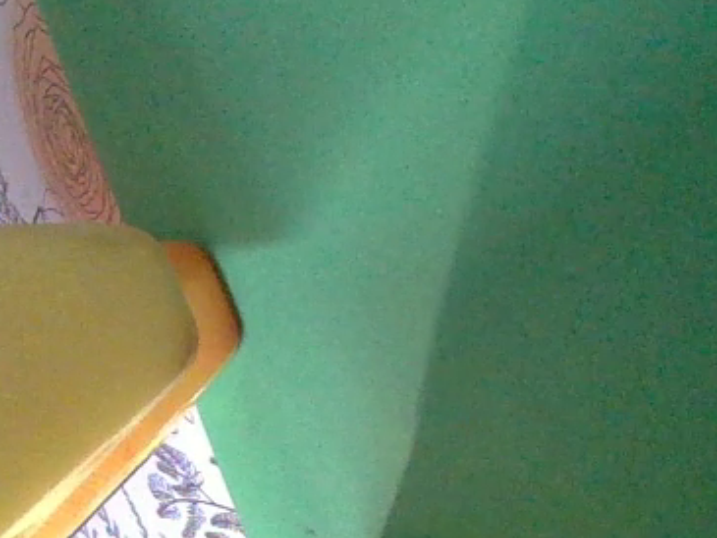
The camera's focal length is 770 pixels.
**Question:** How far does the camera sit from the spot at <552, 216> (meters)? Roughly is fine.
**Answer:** Maybe 0.06 meters.

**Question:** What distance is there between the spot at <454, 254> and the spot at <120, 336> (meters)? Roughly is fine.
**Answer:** Looks like 0.03 meters.

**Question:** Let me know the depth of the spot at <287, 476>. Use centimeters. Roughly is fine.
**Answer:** The depth is 10 centimeters.

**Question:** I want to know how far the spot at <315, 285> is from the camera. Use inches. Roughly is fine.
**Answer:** That's 3 inches.

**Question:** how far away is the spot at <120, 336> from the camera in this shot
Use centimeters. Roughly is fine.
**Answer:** 7 centimeters, roughly.

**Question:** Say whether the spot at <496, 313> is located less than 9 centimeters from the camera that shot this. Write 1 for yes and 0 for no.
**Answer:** 1

